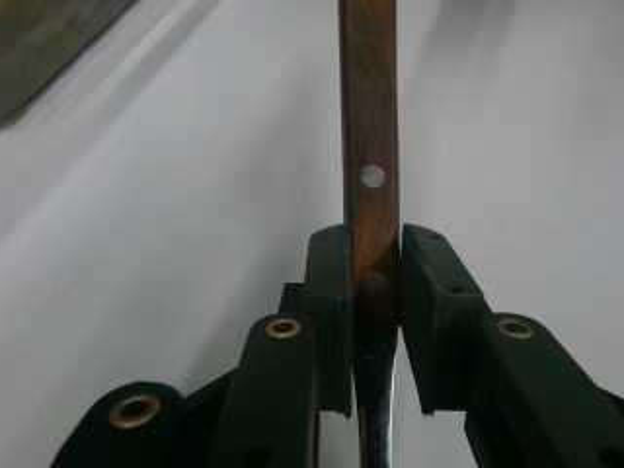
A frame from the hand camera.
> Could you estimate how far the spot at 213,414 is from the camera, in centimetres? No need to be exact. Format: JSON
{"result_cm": 6}
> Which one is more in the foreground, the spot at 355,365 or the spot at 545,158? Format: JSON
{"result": "spot at 355,365"}
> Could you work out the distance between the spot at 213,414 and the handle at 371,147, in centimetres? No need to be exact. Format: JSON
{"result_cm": 6}
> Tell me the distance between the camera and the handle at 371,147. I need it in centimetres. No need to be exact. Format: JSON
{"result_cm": 9}
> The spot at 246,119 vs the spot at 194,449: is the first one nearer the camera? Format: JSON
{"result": false}
